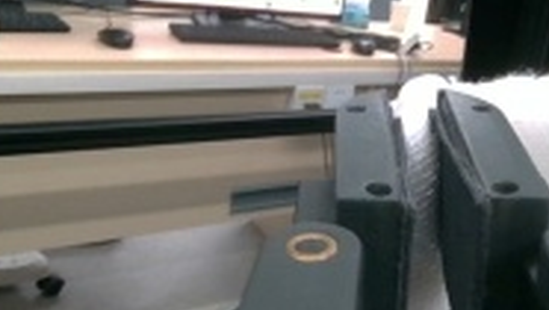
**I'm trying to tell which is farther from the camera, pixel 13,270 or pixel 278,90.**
pixel 13,270

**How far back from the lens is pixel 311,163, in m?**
~1.68 m

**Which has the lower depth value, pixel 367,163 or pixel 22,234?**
pixel 367,163

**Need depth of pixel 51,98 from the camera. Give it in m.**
~1.28 m

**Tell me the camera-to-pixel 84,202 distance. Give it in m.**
~1.44 m

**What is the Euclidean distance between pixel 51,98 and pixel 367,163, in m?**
~1.28 m

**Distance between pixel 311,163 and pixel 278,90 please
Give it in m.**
~0.25 m

